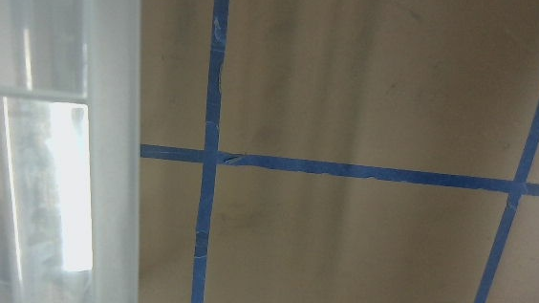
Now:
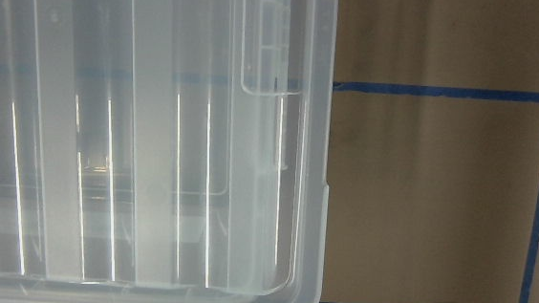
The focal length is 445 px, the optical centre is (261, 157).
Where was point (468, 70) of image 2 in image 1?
[409, 147]
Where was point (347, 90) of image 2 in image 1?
[245, 165]
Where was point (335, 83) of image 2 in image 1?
[228, 156]
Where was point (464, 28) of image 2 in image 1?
[409, 92]
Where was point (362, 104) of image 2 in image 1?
[266, 183]
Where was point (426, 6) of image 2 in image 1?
[360, 59]
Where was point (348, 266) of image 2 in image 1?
out of view
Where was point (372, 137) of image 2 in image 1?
[278, 223]
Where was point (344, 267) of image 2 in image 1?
out of view
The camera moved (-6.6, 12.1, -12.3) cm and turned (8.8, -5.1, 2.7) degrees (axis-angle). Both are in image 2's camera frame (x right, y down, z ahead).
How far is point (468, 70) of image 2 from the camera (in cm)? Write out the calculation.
Match in image 1: (409, 147)
Lens distortion: small
Without the rotation = (409, 147) rotated by (-8.8, 5.1, -2.7) degrees = (457, 208)
Disparity in y = 208 - 70 = 138 px
Pixels from centre = 208 - 157 = 51 px
Depth = (focal length * move down - pixels from centre * move ahead) / disparity = (445 * 12.1 - 51 * (-12.3)) / 138 = (5384.5 - (-627.3)) / 138 = 6011.8 / 138 = 43.6 cm
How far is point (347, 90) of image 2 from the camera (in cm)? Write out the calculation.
Match in image 1: (245, 165)
Lens distortion: small
Without the rotation = (245, 165) rotated by (-8.8, 5.1, -2.7) degrees = (287, 234)
Disparity in y = 234 - 90 = 144 px
Pixels from centre = 234 - 157 = 77 px
Depth = (focal length * move down - pixels from centre * move ahead) / disparity = (445 * 12.1 - 77 * (-12.3)) / 144 = (5384.5 - (-947.1)) / 144 = 6331.6 / 144 = 44.0 cm
